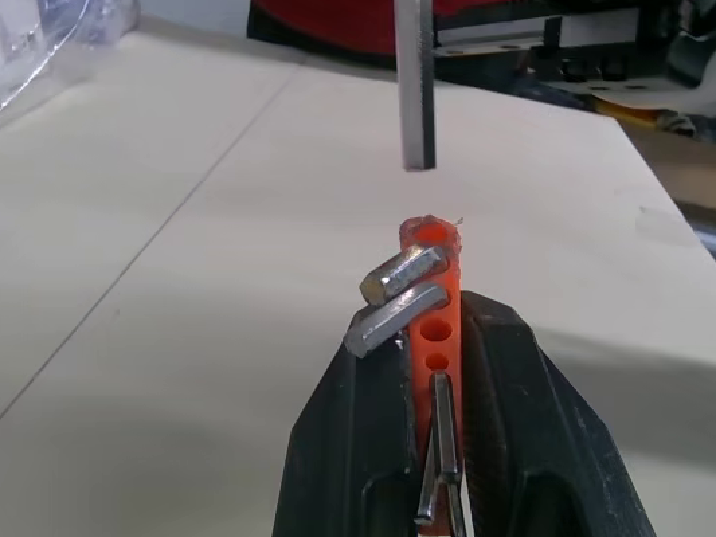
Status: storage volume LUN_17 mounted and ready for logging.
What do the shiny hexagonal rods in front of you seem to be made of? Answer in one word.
Metal
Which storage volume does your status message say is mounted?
The mounted storage volume is LUN_17.
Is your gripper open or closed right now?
It is closed on the object between its fingers.
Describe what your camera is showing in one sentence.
Dark gripper fingers hold an orange holder with several metal hex keys above a pale tabletop, with another metal rod hanging down in front and some clutter at the back.
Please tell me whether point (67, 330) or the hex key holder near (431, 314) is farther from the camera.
point (67, 330)
